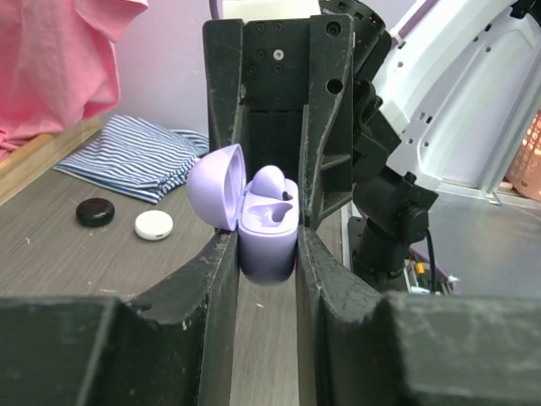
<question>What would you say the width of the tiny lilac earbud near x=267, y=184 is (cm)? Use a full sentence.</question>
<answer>Edge to edge, the tiny lilac earbud near x=267, y=184 spans 1.2 cm.</answer>
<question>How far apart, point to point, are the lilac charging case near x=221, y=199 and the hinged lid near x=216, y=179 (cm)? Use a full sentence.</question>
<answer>The direct distance between the lilac charging case near x=221, y=199 and the hinged lid near x=216, y=179 works out to 0.7 cm.</answer>
